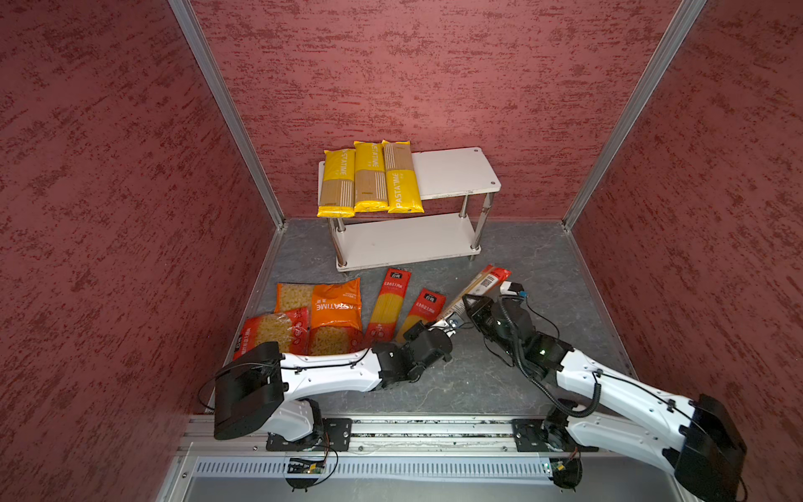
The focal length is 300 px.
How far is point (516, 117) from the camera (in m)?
0.927
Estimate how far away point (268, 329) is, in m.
0.887
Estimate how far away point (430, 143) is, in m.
0.996
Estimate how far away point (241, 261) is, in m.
1.012
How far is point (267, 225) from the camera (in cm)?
119.1
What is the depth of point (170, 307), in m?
0.712
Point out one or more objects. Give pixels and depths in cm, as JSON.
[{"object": "white two-tier shelf", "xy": [465, 172], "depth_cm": 87.1}, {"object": "aluminium rail front", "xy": [455, 437], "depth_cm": 76.7}, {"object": "red macaroni bag small", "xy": [289, 329], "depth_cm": 86.5}, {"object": "orange pastatime macaroni bag", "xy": [338, 300], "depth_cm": 93.1}]
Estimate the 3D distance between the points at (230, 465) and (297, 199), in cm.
84.6
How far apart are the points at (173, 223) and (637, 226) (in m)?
1.250
